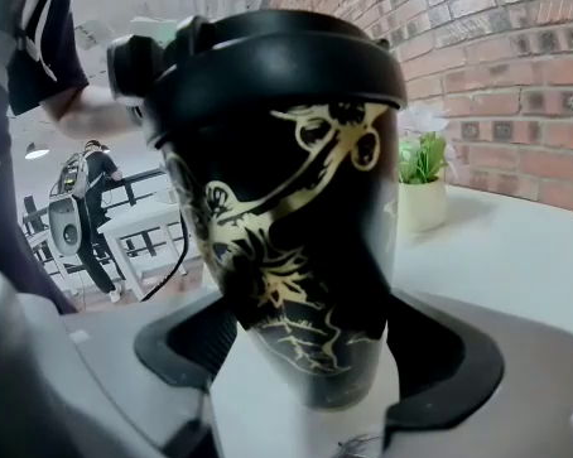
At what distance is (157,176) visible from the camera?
1.800 m

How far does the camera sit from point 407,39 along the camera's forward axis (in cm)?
30.4

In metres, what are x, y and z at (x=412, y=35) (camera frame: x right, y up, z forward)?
(0.333, 0.518, 0.284)

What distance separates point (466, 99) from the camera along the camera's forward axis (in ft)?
0.841

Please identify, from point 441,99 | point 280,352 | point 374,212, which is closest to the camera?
point 374,212

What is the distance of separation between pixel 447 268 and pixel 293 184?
0.805 feet

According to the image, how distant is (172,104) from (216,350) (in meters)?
0.107

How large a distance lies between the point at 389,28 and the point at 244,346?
0.806 meters

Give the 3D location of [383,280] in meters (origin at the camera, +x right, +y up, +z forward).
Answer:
(0.037, -0.021, 0.069)

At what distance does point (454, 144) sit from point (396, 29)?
15.41 inches

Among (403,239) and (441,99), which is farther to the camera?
(441,99)

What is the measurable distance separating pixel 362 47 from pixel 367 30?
763 millimetres

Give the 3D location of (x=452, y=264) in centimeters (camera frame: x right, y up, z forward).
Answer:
(20.1, -5.2, 18.5)

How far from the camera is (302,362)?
0.273 feet

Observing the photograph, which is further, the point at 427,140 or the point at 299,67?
the point at 427,140

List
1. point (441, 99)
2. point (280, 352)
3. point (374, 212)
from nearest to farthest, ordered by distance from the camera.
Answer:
point (374, 212)
point (280, 352)
point (441, 99)

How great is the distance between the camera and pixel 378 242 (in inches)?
2.27

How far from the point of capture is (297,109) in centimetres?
3.5

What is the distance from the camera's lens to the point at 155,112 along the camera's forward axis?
0.137 feet

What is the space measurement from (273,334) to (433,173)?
31.0 centimetres

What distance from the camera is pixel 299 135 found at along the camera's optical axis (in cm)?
3.8

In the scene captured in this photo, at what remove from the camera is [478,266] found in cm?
16.4

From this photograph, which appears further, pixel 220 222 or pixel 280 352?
pixel 280 352
